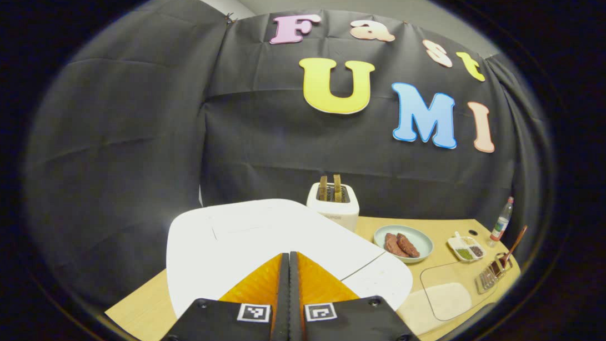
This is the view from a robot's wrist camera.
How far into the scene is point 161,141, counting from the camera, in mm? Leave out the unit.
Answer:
615
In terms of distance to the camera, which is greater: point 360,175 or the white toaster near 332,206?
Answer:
point 360,175
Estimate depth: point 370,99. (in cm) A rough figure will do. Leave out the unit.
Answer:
70
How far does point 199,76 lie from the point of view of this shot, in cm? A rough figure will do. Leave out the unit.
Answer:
74
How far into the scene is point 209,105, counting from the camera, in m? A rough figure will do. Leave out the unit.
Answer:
0.85
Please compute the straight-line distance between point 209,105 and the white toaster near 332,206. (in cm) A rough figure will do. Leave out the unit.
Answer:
90
